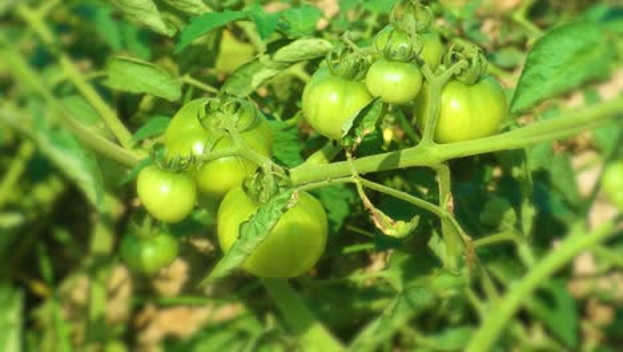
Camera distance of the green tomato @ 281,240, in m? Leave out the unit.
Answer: 0.701
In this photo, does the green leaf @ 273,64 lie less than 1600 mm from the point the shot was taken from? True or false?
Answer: True
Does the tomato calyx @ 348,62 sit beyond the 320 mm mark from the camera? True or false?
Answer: True
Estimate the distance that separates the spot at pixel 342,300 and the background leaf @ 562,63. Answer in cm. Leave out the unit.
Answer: 35.9
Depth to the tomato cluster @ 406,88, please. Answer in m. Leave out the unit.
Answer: 0.672
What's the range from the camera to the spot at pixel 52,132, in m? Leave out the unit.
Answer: 0.589
